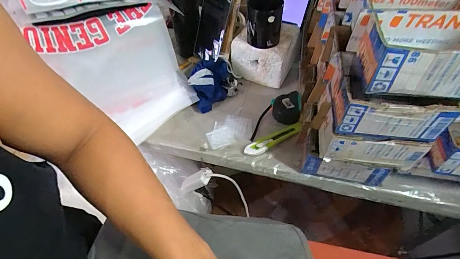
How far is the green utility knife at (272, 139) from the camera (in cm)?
64.2
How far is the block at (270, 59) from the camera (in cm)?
75.5
